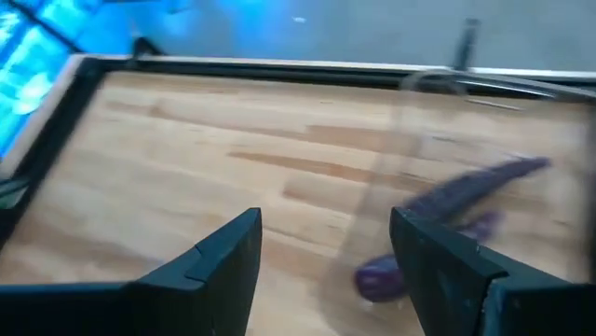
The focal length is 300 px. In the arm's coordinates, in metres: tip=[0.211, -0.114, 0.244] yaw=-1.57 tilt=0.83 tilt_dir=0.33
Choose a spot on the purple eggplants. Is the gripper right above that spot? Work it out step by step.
Purple eggplants: pixel (456, 198)
Spot straight below the gripper: (389, 274)
Offset right in the picture ≈ 0.077 m
Offset up in the picture ≈ 0.076 m
Picture right, in the arm's axes = (cos(yaw), sin(yaw)) = (cos(-1.57), sin(-1.57)) = (0.001, -1.000)
Picture up, in the arm's axes = (-sin(yaw), cos(yaw)) = (1.000, 0.001)
Move = offset right × picture right + offset up × picture up = 0.077 × (0.001, -1.000) + 0.076 × (1.000, 0.001) = (0.076, -0.077) m
New position = tip + move = (0.211, -0.114) + (0.076, -0.077) = (0.287, -0.191) m
Length of the move = √(0.076² + (-0.077)²) = 0.108 m
Lined up (within 0.02 m)? 0.108 ≥ 0.02, so no
